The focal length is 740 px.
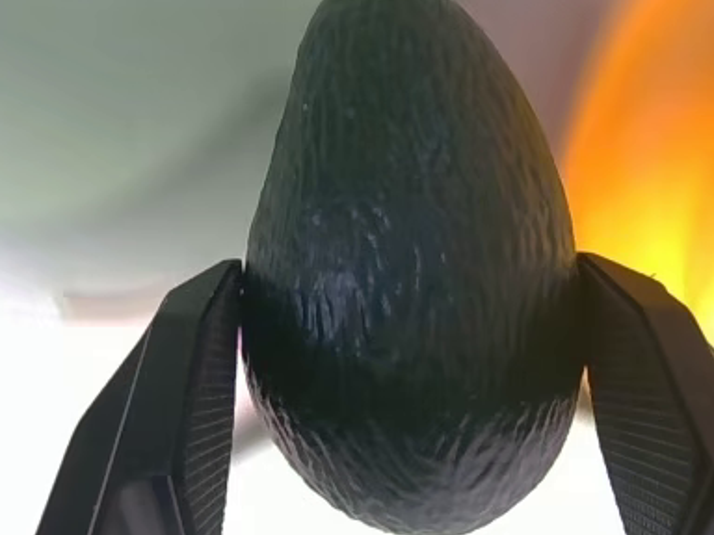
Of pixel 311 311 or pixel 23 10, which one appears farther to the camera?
pixel 23 10

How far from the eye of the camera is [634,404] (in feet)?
0.374

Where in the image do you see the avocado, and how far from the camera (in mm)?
[408,257], 112 mm

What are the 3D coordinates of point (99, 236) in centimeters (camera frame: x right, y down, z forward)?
(-7.1, -0.9, 20.0)

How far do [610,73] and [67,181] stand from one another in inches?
5.65

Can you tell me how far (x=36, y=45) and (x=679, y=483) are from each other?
0.555 feet

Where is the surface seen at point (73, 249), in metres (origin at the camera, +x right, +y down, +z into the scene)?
(-0.078, -0.005, 0.201)

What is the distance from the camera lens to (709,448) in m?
0.092

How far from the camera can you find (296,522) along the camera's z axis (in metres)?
0.232

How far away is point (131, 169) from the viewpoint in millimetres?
193

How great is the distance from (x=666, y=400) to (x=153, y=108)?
14.0 centimetres

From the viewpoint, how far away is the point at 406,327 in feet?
0.370

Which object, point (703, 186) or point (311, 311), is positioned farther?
point (703, 186)

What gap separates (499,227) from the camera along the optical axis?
0.115 meters

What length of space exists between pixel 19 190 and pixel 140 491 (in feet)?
0.432

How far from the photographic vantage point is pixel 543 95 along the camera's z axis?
193 millimetres

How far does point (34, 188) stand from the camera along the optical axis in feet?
0.636
